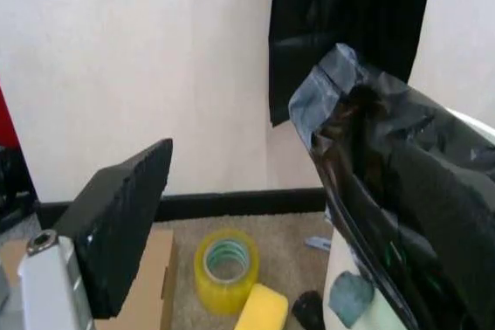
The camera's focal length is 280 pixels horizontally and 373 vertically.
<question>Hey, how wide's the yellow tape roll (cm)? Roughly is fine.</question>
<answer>11 centimeters.</answer>
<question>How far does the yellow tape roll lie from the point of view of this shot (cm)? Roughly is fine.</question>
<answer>49 centimeters.</answer>
